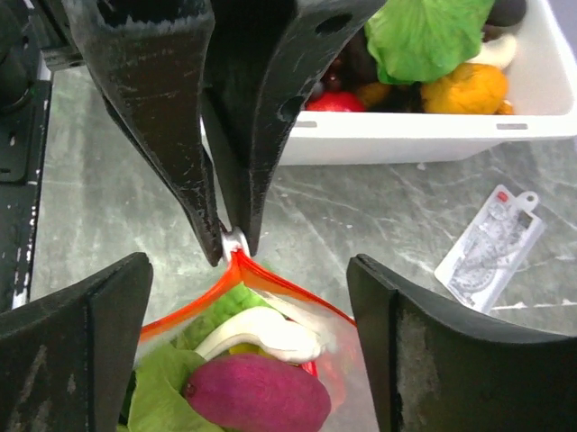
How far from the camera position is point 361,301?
0.427 ft

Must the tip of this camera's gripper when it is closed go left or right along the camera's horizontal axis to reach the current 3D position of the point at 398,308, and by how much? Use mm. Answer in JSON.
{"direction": "right", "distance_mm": 41}

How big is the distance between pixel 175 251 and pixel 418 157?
0.962 ft

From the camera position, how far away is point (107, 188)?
38.3 cm

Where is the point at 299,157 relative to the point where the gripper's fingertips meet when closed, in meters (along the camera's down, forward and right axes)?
(-0.078, 0.253, 0.026)

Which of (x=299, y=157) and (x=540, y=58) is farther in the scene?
(x=540, y=58)

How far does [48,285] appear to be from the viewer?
343 millimetres

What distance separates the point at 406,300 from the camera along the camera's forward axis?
3.77 inches

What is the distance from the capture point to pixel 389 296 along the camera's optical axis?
101 millimetres

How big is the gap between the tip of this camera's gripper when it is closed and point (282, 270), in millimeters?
269

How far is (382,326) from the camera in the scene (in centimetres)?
10.7

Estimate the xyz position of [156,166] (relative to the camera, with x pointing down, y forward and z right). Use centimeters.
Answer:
(-1.4, 10.5, -3.6)

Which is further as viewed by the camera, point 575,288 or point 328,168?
point 575,288

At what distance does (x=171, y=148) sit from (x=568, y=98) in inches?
17.50

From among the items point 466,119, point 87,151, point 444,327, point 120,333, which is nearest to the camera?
point 444,327

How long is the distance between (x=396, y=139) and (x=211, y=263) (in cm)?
22.2

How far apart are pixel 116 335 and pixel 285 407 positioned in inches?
5.63

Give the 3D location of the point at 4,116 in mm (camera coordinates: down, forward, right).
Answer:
(-98, 362, -278)

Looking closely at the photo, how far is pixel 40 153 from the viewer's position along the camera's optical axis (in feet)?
1.21

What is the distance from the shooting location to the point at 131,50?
0.06 m

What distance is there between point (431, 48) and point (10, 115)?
1.318 ft

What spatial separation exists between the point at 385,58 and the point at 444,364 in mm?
349

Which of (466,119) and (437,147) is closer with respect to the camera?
(466,119)

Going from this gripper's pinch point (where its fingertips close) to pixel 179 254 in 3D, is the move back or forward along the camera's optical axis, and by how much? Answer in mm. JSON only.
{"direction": "forward", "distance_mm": 238}

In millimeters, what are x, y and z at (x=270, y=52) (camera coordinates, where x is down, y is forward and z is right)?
(-35, 83, -4)

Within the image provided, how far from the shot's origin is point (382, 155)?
16.61 inches

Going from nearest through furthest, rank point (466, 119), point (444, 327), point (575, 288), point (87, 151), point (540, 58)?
point (444, 327), point (466, 119), point (87, 151), point (540, 58), point (575, 288)
